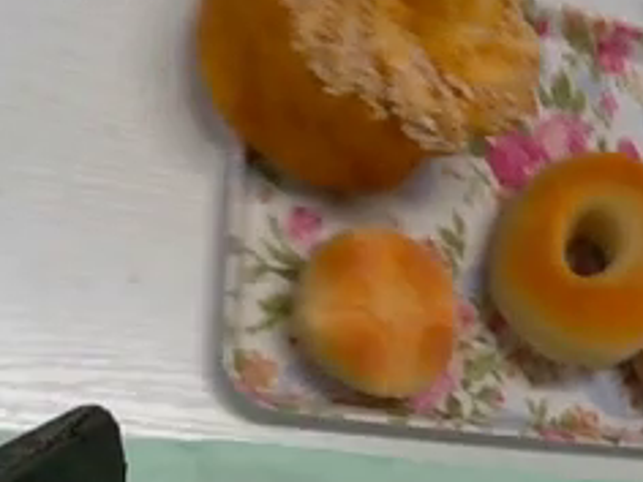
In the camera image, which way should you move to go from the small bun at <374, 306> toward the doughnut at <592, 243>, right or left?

Right

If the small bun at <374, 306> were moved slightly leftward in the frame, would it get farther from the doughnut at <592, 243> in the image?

Yes

